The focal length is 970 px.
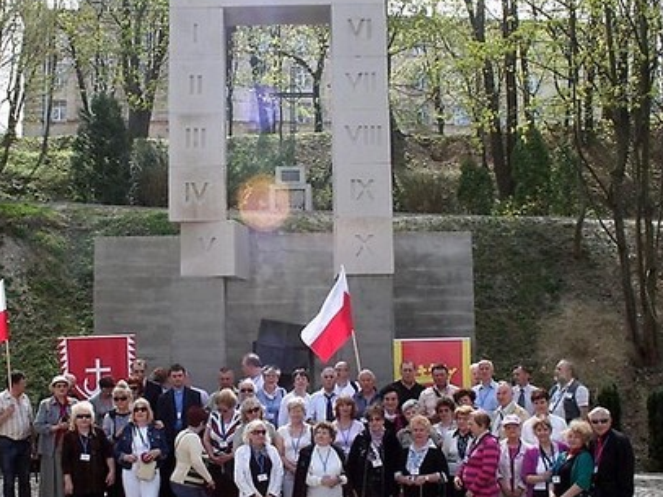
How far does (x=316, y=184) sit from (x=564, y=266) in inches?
390

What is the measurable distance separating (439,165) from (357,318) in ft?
77.2

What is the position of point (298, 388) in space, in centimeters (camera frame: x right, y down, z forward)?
(-37, 157, 1089)

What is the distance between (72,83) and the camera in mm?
49508

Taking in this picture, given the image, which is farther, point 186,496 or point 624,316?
point 624,316

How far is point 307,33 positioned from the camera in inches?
1390

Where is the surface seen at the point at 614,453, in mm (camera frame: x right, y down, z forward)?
(2653, 1926, 9226)

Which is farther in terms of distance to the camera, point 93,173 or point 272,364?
point 93,173

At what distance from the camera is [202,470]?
9829 mm

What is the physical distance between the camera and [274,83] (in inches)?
1385

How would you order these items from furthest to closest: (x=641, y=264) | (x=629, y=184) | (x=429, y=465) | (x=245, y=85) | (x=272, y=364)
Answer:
(x=245, y=85)
(x=629, y=184)
(x=641, y=264)
(x=272, y=364)
(x=429, y=465)

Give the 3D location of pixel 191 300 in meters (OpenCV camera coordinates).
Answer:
(-2.33, 0.87, 16.08)

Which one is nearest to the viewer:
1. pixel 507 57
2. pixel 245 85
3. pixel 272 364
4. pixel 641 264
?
pixel 272 364

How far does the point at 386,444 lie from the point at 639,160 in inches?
507

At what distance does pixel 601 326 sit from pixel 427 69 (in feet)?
34.4

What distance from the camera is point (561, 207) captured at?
27.1 m

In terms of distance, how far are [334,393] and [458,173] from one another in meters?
22.0

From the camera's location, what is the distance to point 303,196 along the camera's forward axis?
66.6 feet

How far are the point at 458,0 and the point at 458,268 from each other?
1631 centimetres

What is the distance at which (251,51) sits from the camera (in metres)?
36.5

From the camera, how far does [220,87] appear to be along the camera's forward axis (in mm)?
16113

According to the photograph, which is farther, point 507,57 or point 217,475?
point 507,57

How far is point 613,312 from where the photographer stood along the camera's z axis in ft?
73.6
